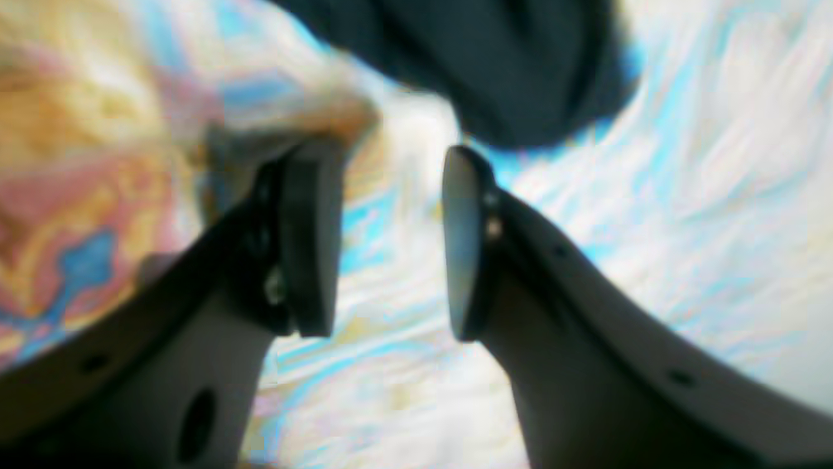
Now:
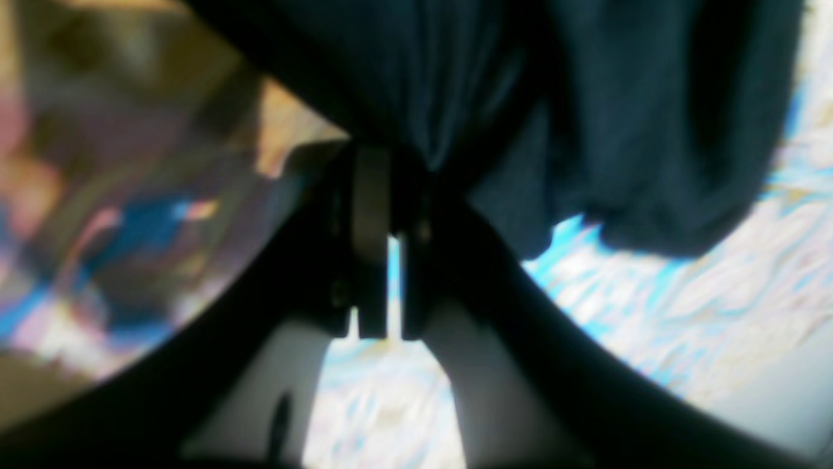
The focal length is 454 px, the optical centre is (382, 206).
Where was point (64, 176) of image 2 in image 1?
[2, 254]
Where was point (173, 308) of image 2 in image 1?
hidden
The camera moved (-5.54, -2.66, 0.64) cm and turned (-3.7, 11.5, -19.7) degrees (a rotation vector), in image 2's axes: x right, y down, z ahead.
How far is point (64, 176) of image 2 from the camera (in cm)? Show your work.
Same point in image 1: (2, 254)
Lens distortion: small
Corrected for the turn = (2, 254) rotated by (3.7, -11.5, 19.7) degrees = (-175, 53)
Parallax in x = -175 - 64 = -239 px
Pixels from centre = -175 - 382 = -557 px
Depth = (focal length × move right - pixels from centre × move ahead) / parallax = (454 × (-5.54) - (-557) × 0.64) / (-239) = (-2515.16 - (-356.48)) / (-239) = -2158.68 / (-239) = 9.0 cm
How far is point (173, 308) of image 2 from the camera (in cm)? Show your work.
Same point in image 1: hidden, so can't triangulate
Depth ≈ 11.5 cm
